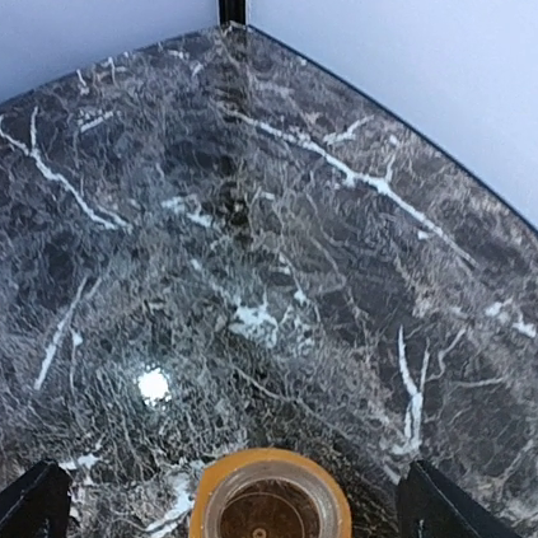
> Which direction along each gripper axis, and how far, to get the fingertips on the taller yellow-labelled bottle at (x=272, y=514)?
Right by 0.011 m / down by 0.026 m / forward by 0.009 m.
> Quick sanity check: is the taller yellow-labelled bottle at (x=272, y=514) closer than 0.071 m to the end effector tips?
Yes.
